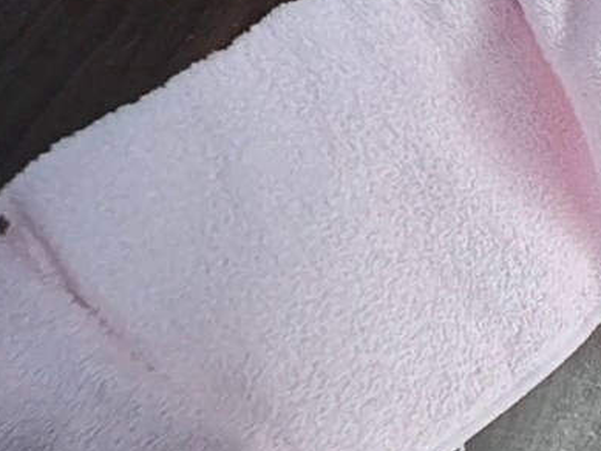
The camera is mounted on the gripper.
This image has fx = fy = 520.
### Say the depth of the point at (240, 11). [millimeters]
197 mm.

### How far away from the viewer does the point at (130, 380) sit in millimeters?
139 mm.

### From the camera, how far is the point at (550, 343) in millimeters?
151 mm.

